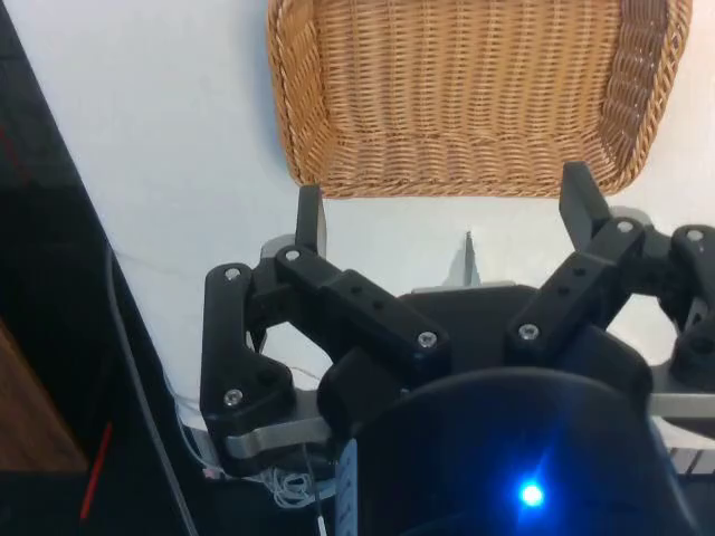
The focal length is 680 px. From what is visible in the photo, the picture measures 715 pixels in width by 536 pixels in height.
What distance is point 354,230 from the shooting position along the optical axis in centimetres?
69.9

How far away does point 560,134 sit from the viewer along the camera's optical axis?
59.7 centimetres

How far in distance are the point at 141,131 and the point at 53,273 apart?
37.73 inches

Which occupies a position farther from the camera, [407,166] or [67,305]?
[67,305]

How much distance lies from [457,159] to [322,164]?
119 millimetres

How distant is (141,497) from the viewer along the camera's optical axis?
115.9 cm

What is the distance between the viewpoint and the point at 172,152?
63.7 cm

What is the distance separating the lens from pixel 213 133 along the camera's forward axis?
0.62 meters

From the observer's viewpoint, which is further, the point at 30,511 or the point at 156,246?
the point at 30,511

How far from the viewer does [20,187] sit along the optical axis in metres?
1.63

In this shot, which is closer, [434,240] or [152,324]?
[434,240]

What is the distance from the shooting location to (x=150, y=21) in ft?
1.80

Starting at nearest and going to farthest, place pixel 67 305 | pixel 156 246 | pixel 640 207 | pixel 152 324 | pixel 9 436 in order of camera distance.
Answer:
1. pixel 640 207
2. pixel 156 246
3. pixel 152 324
4. pixel 9 436
5. pixel 67 305

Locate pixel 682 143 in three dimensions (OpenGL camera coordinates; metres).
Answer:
(0.290, 0.123, -0.618)

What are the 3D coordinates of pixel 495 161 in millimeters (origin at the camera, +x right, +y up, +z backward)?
(119, 104, -596)

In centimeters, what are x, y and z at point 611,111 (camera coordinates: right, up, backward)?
(21.0, 14.1, -57.1)

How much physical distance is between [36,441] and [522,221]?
83.1 centimetres

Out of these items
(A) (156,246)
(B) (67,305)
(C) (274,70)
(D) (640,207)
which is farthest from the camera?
(B) (67,305)

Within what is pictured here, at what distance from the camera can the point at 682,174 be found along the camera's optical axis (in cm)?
64.1

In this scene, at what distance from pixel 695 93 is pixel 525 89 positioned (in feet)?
0.48

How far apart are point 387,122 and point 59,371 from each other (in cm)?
93.8

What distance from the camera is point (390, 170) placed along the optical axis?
1.964ft

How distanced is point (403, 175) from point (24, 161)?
1.31m
